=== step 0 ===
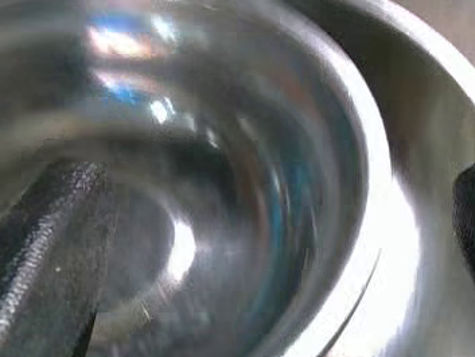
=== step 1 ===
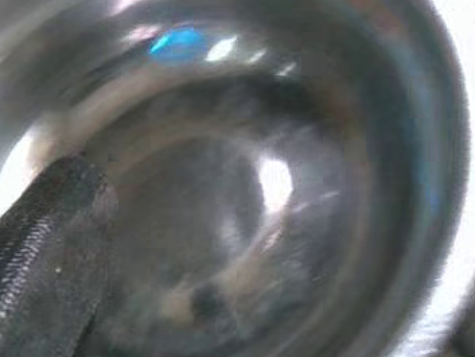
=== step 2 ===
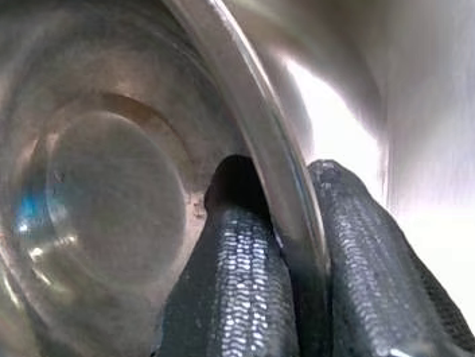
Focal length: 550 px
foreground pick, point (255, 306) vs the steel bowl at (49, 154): point (255, 306)
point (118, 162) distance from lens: 13.4 cm
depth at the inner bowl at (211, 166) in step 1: 13.6 cm
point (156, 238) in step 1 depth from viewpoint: 13.3 cm
